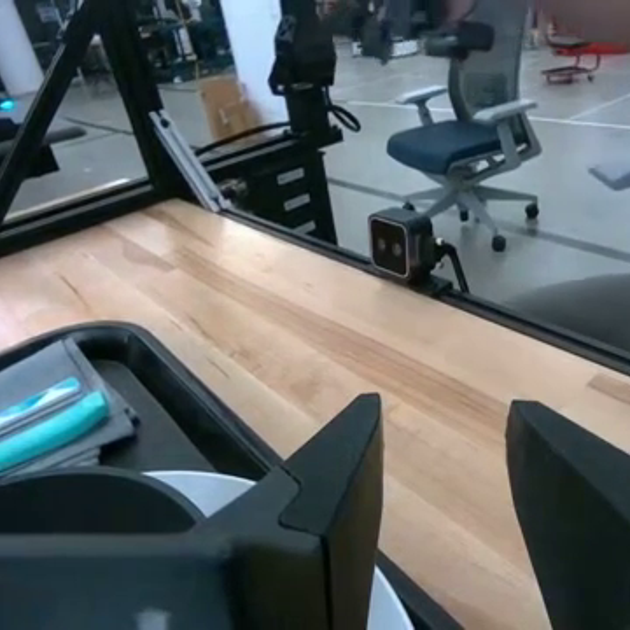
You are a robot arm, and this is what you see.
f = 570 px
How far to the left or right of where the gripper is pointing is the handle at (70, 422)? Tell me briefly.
It's 18.3 centimeters left.
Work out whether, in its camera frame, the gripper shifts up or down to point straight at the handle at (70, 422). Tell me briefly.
I'd say down.
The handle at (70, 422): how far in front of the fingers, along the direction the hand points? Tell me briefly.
Roughly 16.7 centimeters.
